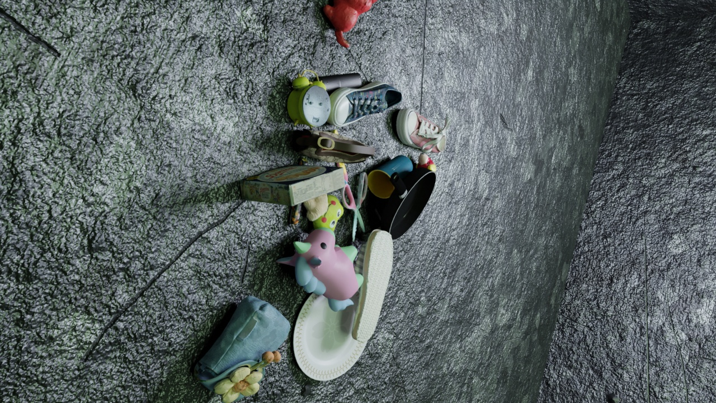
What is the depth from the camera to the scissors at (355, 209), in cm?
122.4
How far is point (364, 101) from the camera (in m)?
1.12
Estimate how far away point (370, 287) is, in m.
1.21
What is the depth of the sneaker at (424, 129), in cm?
139.3
